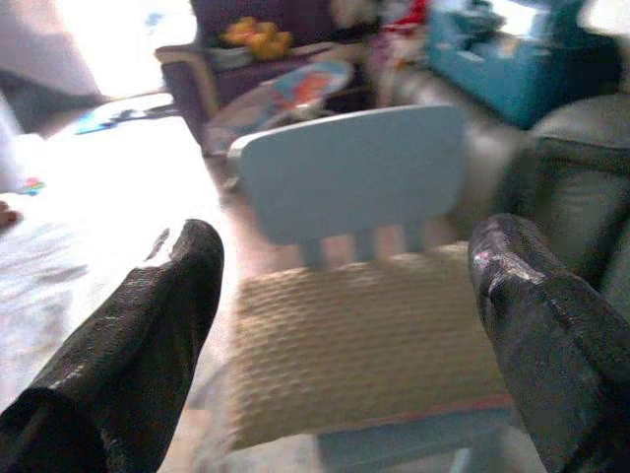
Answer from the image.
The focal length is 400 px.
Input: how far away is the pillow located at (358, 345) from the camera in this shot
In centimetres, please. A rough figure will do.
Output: Around 54 cm.
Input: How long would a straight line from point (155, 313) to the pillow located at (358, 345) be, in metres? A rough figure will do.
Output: Around 0.50 m.
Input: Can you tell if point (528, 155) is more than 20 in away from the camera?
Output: Yep.
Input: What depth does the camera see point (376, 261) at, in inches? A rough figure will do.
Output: Around 26 in.
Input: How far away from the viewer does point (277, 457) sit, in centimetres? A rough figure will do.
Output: Around 81 cm.
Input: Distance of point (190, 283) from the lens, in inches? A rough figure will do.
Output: Around 3 in.
